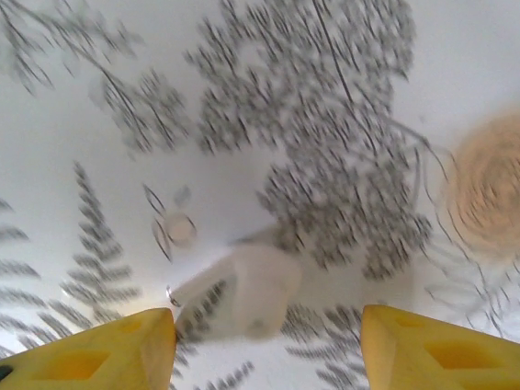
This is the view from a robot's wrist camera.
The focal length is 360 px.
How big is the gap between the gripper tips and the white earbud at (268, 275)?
~1.2 centimetres
